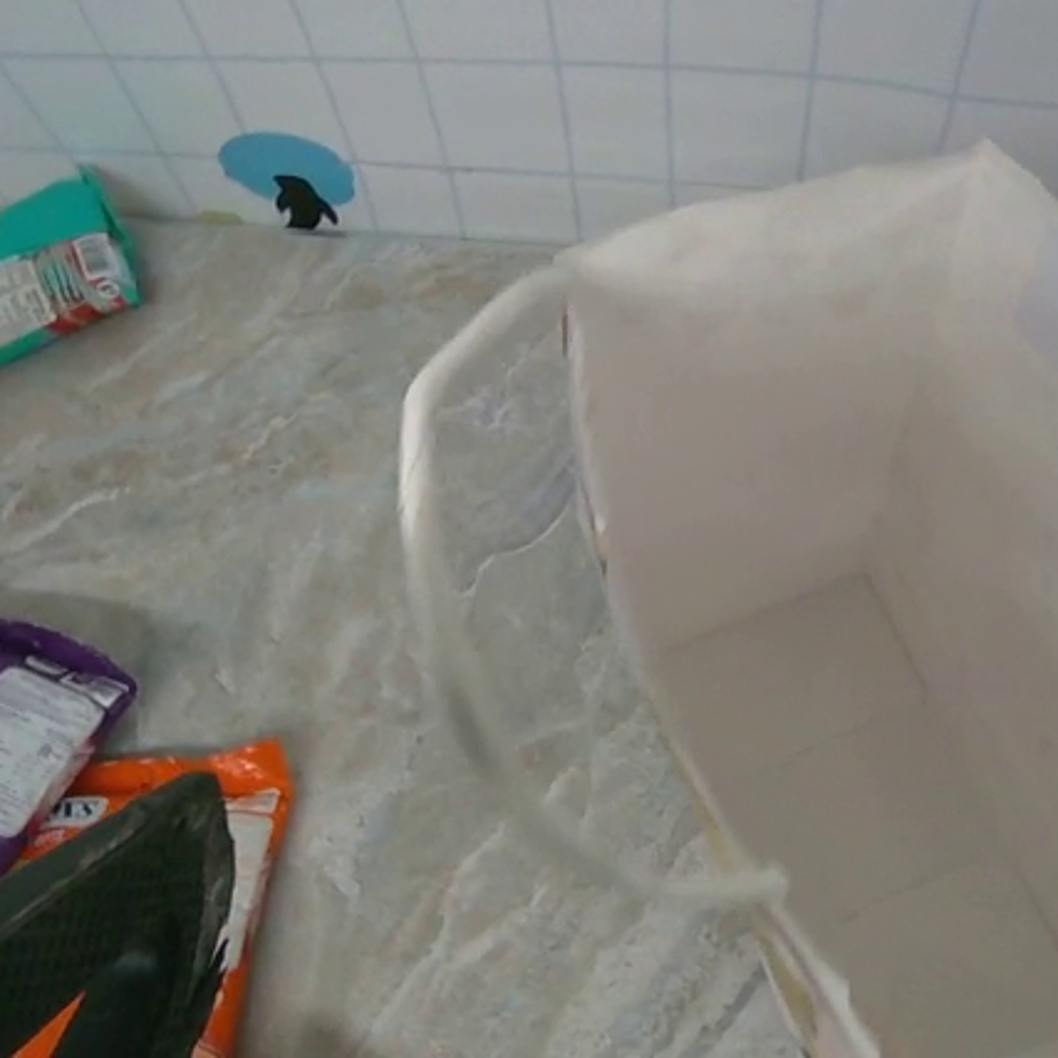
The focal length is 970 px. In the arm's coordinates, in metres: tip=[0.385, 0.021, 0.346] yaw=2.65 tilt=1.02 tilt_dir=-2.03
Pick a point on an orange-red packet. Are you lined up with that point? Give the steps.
Orange-red packet: pixel (253, 779)
Going straight down, the gripper lands at: (729, 1011)
Gap right in the image ≈ -0.207 m
Gap up in the image ≈ 0.088 m
Image right, in the arm's axes = (cos(yaw), sin(yaw)) = (cos(2.65), sin(2.65)) = (-0.882, 0.472)
Image up, in the arm's axes = (-sin(yaw), cos(yaw)) = (-0.472, -0.882)
Move = gap right × image right + gap up × image up = -0.207 × (-0.882, 0.472) + 0.088 × (-0.472, -0.882) = (0.141, -0.175) m
New position = tip + move = (0.385, 0.021) + (0.141, -0.175) = (0.526, -0.154) m
Length of the move = √(0.141² + (-0.175)²) = 0.225 m
Lined up (within 0.02 m)? 0.225 ≥ 0.02, so no
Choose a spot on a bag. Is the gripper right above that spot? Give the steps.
Bag: pixel (965, 536)
Going straight down, the gripper lands at: (729, 1011)
Gap right in the image ≈ 0.090 m
Gap up in the image ≈ 0.145 m
Image right, in the arm's axes = (cos(yaw), sin(yaw)) = (cos(2.65), sin(2.65)) = (-0.882, 0.472)
Image up, in the arm's axes = (-sin(yaw), cos(yaw)) = (-0.472, -0.882)
Move = gap right × image right + gap up × image up = 0.090 × (-0.882, 0.472) + 0.145 × (-0.472, -0.882) = (-0.148, -0.085) m
New position = tip + move = (0.385, 0.021) + (-0.148, -0.085) = (0.237, -0.064) m
Length of the move = √((-0.148)² + (-0.085)²) = 0.171 m
Lined up (within 0.02 m)? 0.171 ≥ 0.02, so no
